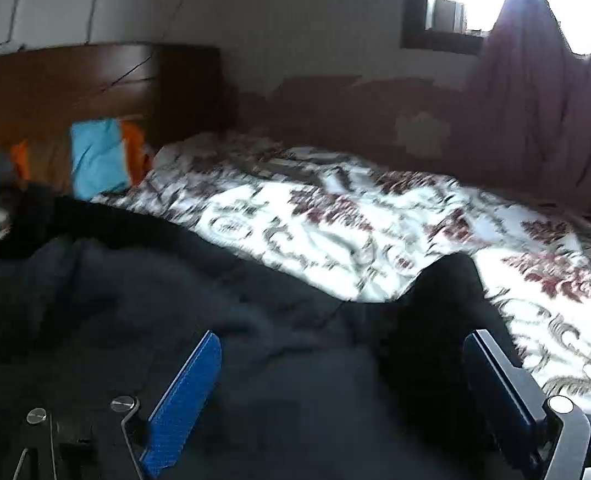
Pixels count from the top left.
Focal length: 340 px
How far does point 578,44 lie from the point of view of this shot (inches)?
Roughly 26.4 in.
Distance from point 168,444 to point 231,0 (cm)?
Roughly 173.2 cm.
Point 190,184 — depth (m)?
Roughly 0.986 m.
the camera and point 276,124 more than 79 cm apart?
Yep.
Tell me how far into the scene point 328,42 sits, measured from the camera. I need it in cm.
Roughly 116.0 cm.
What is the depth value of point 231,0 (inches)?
Roughly 51.2 in.
